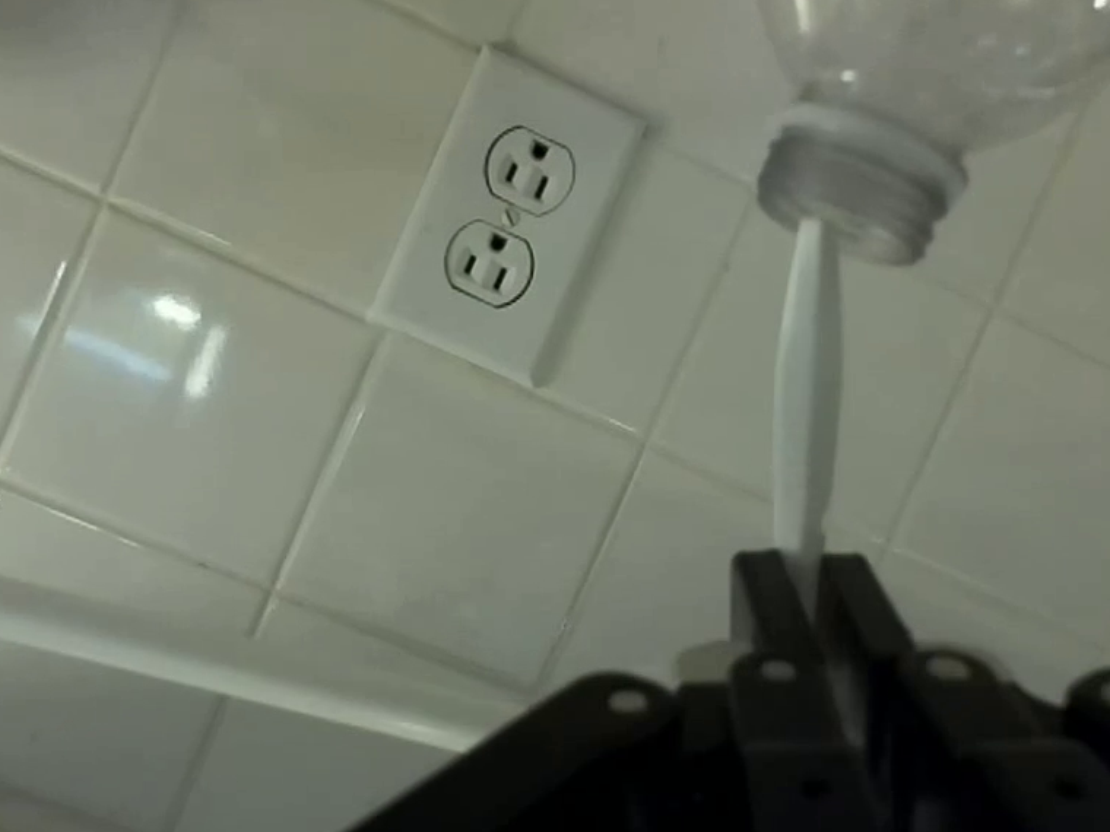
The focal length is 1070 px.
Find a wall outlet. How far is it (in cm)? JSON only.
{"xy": [535, 151], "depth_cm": 40.9}
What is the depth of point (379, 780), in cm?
42.8
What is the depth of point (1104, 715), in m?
0.116
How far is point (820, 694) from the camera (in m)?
0.121
